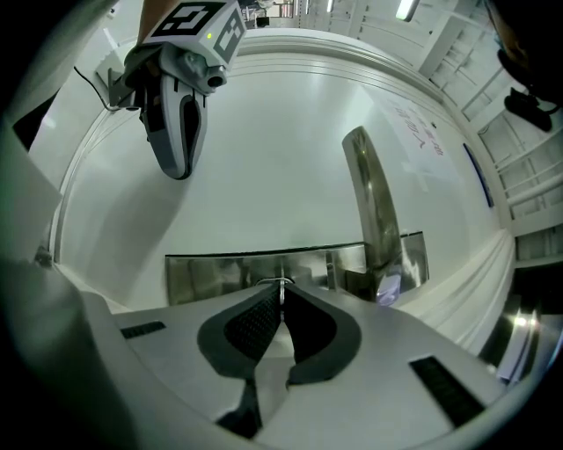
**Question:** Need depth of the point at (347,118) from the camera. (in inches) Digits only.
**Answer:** 6.4

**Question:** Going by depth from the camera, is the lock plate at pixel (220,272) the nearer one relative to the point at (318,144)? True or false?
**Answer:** true

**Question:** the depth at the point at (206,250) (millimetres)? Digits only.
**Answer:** 124

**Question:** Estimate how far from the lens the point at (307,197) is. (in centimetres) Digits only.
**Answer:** 13.8

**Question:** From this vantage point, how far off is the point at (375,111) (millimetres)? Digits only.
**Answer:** 174

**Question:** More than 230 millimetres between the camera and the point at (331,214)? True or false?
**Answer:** false

